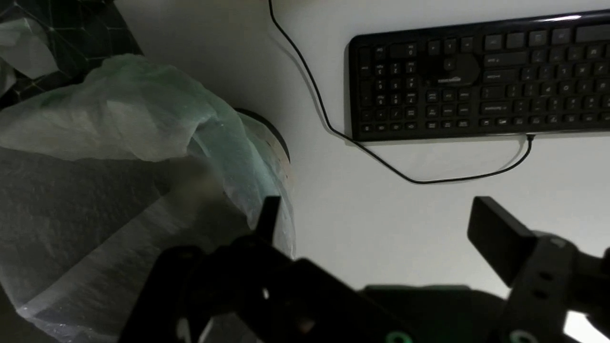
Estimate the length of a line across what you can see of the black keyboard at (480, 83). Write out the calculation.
Actual size ≈ 13.4 cm
Opposite edges: (478, 23), (483, 135)
Size in the image = √((483 - 478)² + (135 - 23)²) = 112 px
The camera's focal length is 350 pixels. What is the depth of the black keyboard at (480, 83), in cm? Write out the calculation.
Distance = focal length × actual size / size in the image = 350 × 13.4 / 112 = 41.9 cm
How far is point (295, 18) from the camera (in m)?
0.455
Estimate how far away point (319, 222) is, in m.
0.568
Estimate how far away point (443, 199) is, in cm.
51.5
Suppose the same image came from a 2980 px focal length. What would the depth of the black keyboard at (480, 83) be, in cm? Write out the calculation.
Distance = focal length × actual size / size in the image = 2980 × 13.4 / 112 = 356.5 cm
